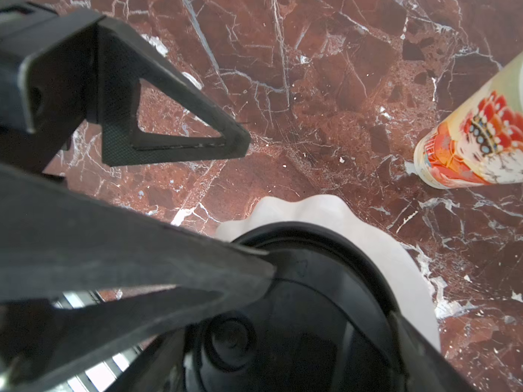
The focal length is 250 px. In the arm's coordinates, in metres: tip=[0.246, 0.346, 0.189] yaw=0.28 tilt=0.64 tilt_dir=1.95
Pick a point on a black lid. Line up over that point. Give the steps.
Black lid: pixel (306, 324)
Spot straight below the gripper: (288, 324)
Gap right in the picture ≈ 0.006 m
Gap up in the picture ≈ 0.003 m
Picture right, in the arm's axes = (cos(yaw), sin(yaw)) = (cos(0.28), sin(0.28)) = (0.961, 0.276)
Picture up, in the arm's axes = (-sin(yaw), cos(yaw)) = (-0.276, 0.961)
Move = gap right * picture right + gap up * picture up = 0.006 * (0.961, 0.276) + 0.003 * (-0.276, 0.961) = (0.005, 0.005) m
New position = tip + move = (0.246, 0.346) + (0.005, 0.005) = (0.251, 0.351) m
Length of the move = sqrt(0.005^2 + 0.005^2) = 0.007 m
Lined up to begin with (within 0.02 m)? 0.007 < 0.02, so yes
